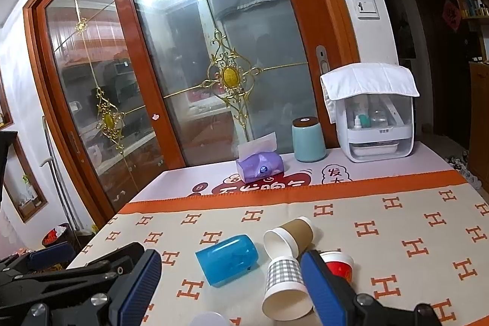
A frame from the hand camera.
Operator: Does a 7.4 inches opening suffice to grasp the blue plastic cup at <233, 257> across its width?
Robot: yes
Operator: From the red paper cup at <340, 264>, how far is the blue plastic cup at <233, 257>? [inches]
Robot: 7.1 inches
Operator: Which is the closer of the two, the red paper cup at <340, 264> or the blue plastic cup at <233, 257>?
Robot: the red paper cup
